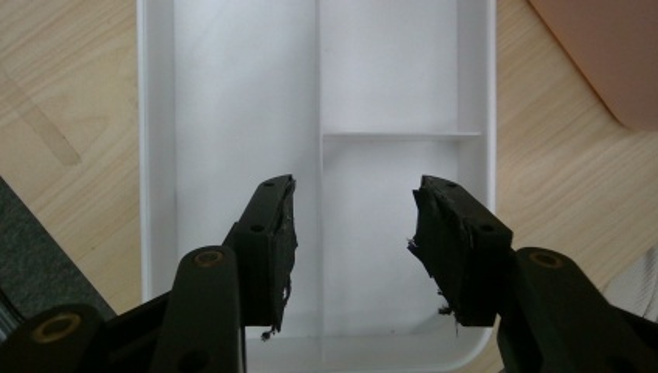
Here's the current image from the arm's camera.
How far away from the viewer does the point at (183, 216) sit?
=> 17.1 cm
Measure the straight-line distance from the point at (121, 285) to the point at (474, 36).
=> 21.9 cm
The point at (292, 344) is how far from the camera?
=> 17.3 cm
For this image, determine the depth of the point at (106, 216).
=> 16.9 cm
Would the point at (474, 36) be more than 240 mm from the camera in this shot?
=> Nope
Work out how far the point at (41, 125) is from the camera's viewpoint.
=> 16.6 cm
